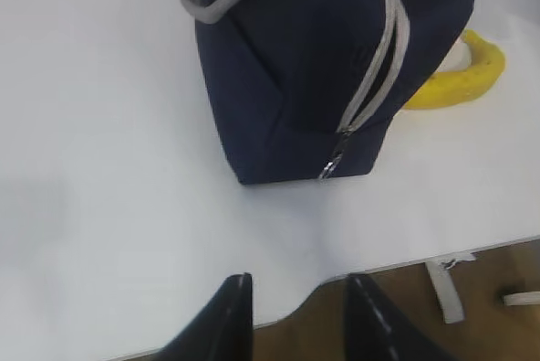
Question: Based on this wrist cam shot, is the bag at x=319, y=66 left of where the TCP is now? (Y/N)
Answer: N

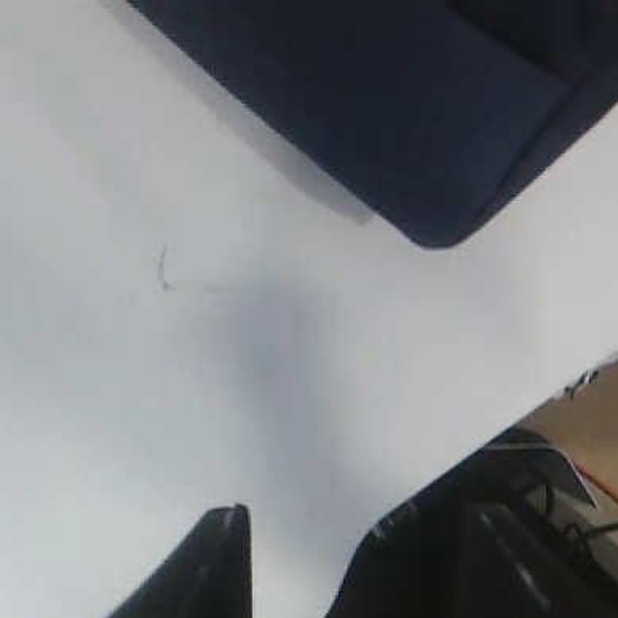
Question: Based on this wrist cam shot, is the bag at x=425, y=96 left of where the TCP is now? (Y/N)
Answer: N

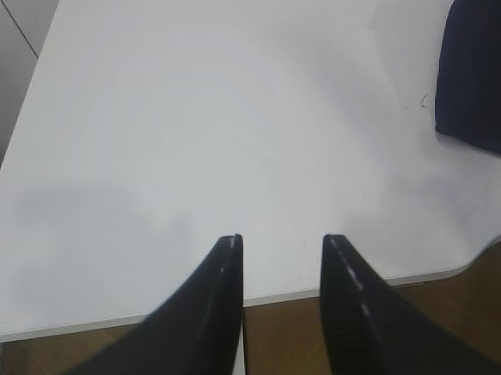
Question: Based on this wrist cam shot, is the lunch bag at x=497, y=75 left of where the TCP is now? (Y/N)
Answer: N

